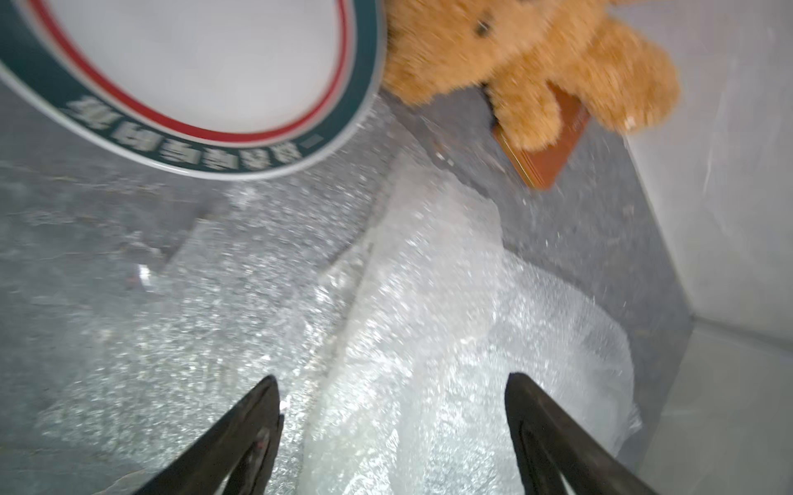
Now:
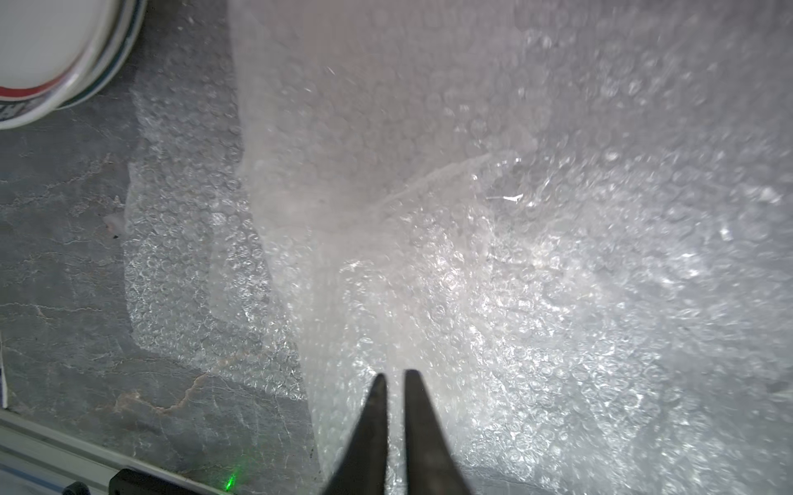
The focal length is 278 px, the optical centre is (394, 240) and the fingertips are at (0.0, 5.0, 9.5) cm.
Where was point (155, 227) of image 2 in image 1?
[193, 293]
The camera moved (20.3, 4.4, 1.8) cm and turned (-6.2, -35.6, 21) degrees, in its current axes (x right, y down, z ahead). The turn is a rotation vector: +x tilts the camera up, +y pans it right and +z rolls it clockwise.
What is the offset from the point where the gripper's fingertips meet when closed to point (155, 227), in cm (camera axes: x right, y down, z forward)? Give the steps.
Same point in image 1: (193, 293)
Lens distortion: small
Corrected for the turn = (193, 293) rotated by (6.2, 35.6, -21) degrees = (411, 283)
Shift in x = 411 − 155 = 256 px
Pixels from centre = 411 − 394 = 17 px
Depth = (focal length × move right − pixels from centre × move ahead) ÷ shift = (278 × 20.3 − 17 × 1.8) ÷ 256 = (5643.4 − 30.6) ÷ 256 = 5612.8 ÷ 256 = 21.9 cm
Right of the camera = (x − centre x) × depth ÷ focal length = (155 − 394) × 21.9 ÷ 278 = -18.8 cm
Down from the camera = (y − centre y) × depth ÷ focal length = (227 − 240) × 21.9 ÷ 278 = -1.0 cm
From the fingertips = (right, down, depth) − fingertips = (-18.8, -1.0, 21.9) − (0.0, 5.0, 9.5) = (-18.8, -6.0, 12.4) cm
Is that point where the fingertips would close? no
